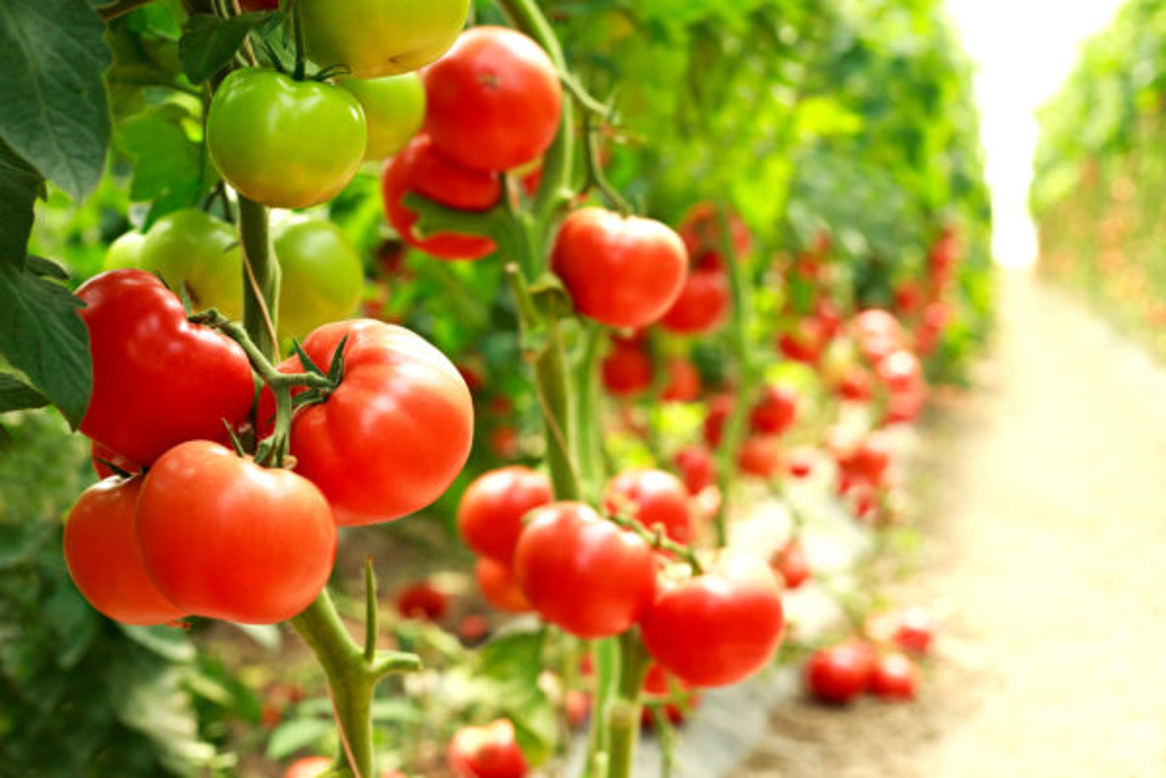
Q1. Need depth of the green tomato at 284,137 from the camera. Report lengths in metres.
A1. 0.611 m

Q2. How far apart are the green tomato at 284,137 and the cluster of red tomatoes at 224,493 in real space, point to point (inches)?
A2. 5.4 in

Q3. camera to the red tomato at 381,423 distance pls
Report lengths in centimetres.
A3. 62.9 cm

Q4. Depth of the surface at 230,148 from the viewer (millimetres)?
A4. 619 mm

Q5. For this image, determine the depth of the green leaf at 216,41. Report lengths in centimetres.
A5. 60.0 cm

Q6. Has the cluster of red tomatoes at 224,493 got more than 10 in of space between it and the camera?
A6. yes

